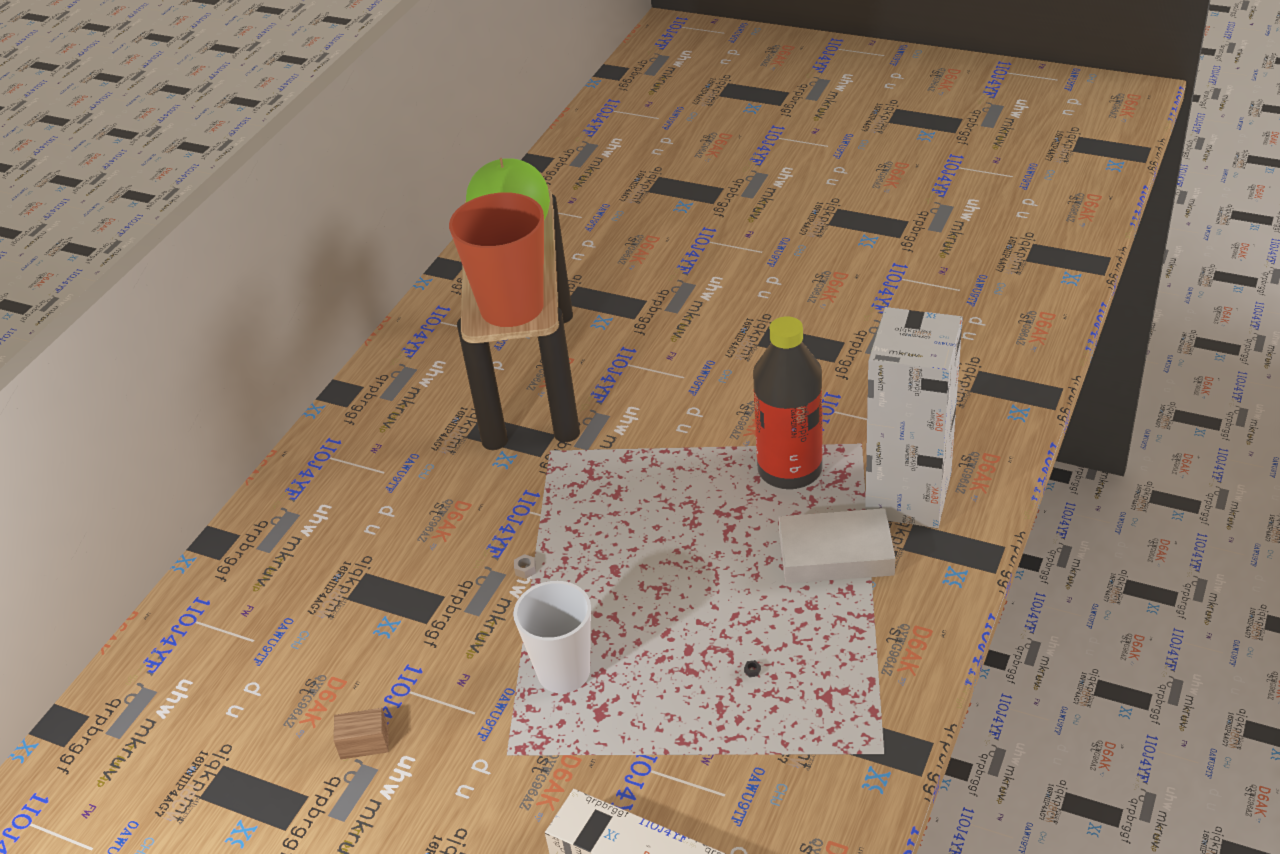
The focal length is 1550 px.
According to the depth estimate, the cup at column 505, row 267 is 1.4m from the camera.
